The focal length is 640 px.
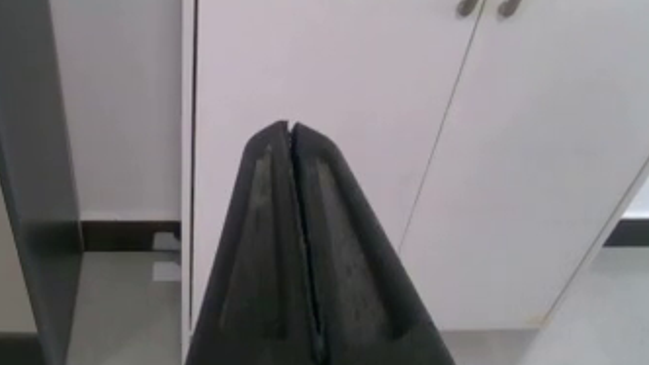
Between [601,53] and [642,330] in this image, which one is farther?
[642,330]

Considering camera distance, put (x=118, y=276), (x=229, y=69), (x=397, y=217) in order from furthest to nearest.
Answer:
1. (x=118, y=276)
2. (x=397, y=217)
3. (x=229, y=69)

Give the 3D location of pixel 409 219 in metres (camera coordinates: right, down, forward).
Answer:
(0.089, 0.040, 0.716)

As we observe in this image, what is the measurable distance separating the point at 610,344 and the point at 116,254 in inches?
31.40

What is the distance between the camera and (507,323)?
88.7 cm

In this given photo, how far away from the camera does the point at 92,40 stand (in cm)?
77.1

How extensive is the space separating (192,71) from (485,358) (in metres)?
0.625

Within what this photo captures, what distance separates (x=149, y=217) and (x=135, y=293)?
0.395ft

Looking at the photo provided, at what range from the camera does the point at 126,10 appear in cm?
75.4

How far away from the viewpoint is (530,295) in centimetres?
85.3

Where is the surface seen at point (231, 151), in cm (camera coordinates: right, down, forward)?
(-9.0, -3.0, 59.6)

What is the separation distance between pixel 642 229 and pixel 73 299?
0.980 m

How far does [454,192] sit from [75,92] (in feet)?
1.639

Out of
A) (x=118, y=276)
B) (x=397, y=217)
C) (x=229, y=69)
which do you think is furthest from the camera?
(x=118, y=276)

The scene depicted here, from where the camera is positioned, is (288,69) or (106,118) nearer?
(288,69)

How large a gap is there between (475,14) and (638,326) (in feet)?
2.497

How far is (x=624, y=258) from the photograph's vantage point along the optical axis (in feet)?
3.944

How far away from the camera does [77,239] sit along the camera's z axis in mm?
945

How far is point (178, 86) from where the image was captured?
0.839m

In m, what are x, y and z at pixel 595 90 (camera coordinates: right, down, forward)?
(0.252, -0.087, 0.640)

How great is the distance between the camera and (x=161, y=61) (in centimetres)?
80.9

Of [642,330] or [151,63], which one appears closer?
[151,63]

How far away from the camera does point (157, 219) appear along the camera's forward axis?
991mm
